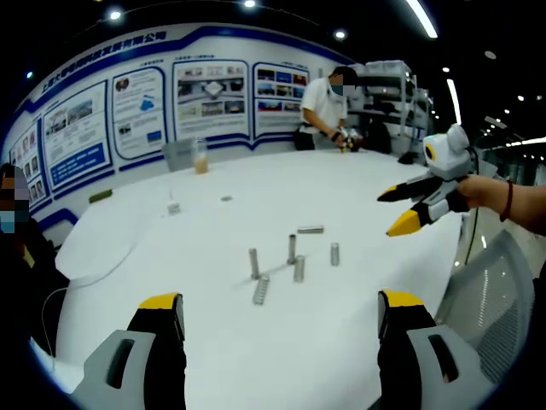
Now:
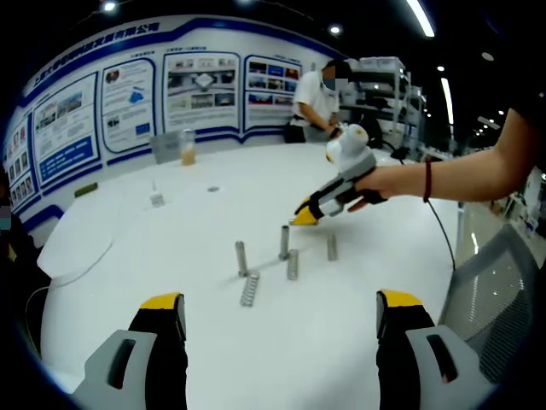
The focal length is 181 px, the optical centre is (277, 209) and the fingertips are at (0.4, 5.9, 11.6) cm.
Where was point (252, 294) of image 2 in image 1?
[263, 295]
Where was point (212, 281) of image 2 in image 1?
[226, 283]
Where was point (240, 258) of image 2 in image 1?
[252, 263]
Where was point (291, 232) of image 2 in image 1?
[298, 240]
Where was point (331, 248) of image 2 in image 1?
[334, 254]
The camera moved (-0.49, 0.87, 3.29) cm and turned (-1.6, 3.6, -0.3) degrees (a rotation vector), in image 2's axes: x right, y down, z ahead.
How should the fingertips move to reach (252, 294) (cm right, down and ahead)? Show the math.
In image 1: (263, 295)
Lens distortion: small
With the camera's turn undone = (263, 295) rotated by (1.6, -3.6, 0.3) degrees = (251, 289)
Shift in y = 289 - 294 = -5 px, too small to triangulate
Depth by eye: about 21.7 cm
Right of the camera: about -3.2 cm
Down from the camera: about 11.2 cm
From the fingertips = (right, down, depth) - fingertips = (-3.2, 11.2, 21.7) - (0.4, 5.9, 11.6) = (-3.6, 5.3, 10.1) cm
Would the fingertips close on that exact spot? no
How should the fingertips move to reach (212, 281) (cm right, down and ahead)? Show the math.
In image 1: (226, 283)
Lens distortion: small
With the camera's turn undone = (226, 283) rotated by (1.6, -3.6, 0.3) degrees = (214, 278)
Shift in y = 278 - 281 = -3 px, too small to triangulate
Depth by eye: about 23.2 cm
Right of the camera: about -9.3 cm
Down from the camera: about 10.3 cm
From the fingertips = (right, down, depth) - fingertips = (-9.3, 10.3, 23.2) - (0.4, 5.9, 11.6) = (-9.7, 4.4, 11.6) cm
Would the fingertips close on that exact spot? no
